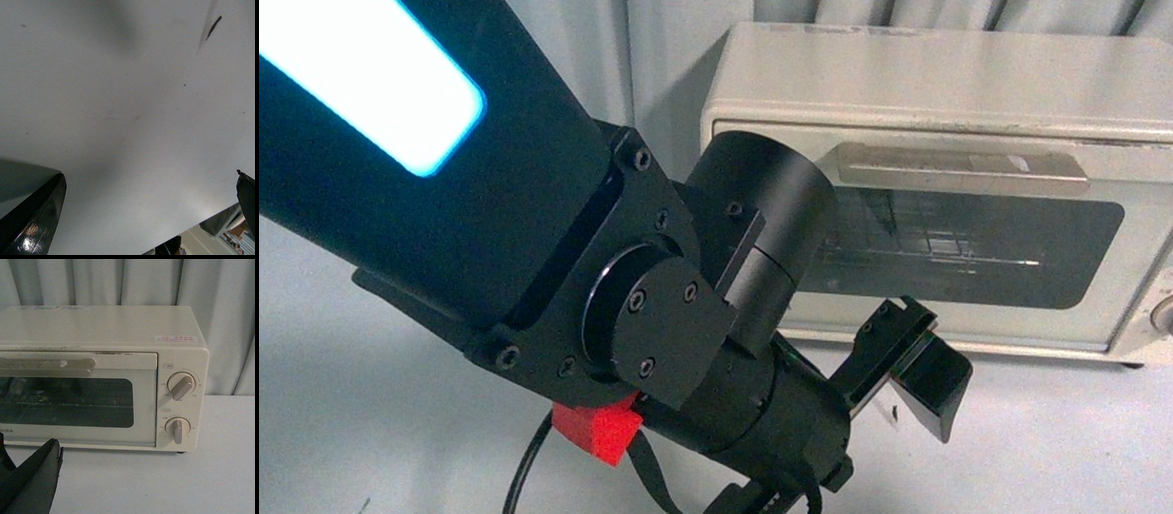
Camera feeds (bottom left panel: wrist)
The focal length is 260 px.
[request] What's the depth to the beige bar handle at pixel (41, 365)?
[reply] 31.8 cm.
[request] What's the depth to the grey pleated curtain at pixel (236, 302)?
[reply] 47.2 cm.
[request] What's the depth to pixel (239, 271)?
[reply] 44.1 cm.
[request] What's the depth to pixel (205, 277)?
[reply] 44.3 cm.
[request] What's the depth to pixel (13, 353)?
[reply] 33.5 cm.
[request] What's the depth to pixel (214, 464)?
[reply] 42.4 cm.
